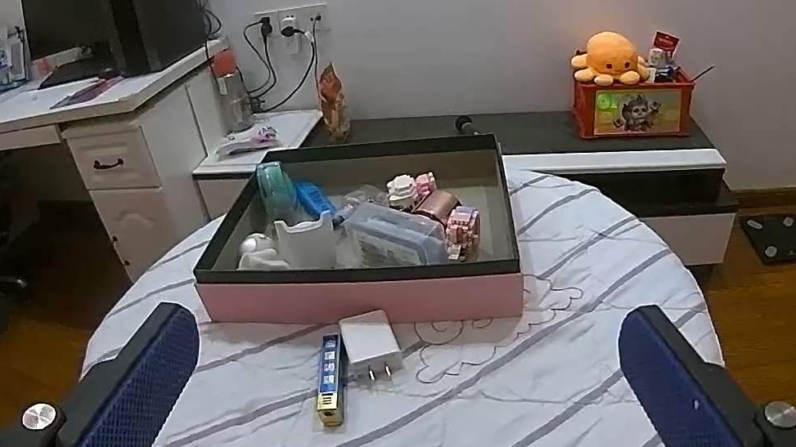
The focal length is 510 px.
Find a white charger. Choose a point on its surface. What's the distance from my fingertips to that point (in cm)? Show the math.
Where the fingertips would meet: pixel (409, 306), depth ≈ 12.9 cm
White charger: pixel (366, 335), depth ≈ 37.4 cm
Forward = object depth − fingertip depth = 37.4 − 12.9 = 24.5 cm
Right of the fingertips ≈ -3.1 cm
Down from the fingertips ≈ 9.3 cm
Distance = √(forward² + right² + down²) = √(24.5² + (-3.1)² + 9.3²) = 26.4 cm
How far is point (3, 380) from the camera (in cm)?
116.5
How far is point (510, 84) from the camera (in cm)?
149.3
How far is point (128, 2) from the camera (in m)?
1.19
